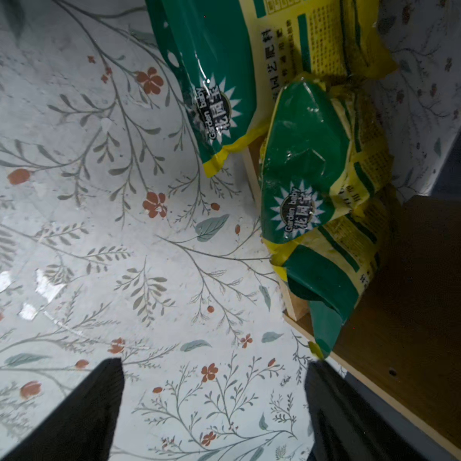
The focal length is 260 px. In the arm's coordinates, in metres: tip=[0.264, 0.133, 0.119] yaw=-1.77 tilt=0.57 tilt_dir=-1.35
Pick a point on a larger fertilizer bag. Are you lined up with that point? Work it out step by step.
Larger fertilizer bag: at (235, 47)
Where the gripper would land: (142, 265)
Offset right in the image: about 0.049 m
Offset up in the image: about 0.129 m
Image right, in the arm's axes = (cos(yaw), sin(yaw)) = (cos(-1.77), sin(-1.77)) = (-0.198, -0.980)
Image up, in the arm's axes = (-sin(yaw), cos(yaw)) = (0.980, -0.198)
Move = offset right * image right + offset up * image up = 0.049 * (-0.198, -0.980) + 0.129 * (0.980, -0.198) = (0.117, -0.074) m
Goal = tip + move = (0.264, 0.133) + (0.117, -0.074) = (0.381, 0.059) m
Distance to move = sqrt(0.117^2 + (-0.074)^2) = 0.138 m
Lined up (within 0.02 m)? 0.138 >= 0.02, so no
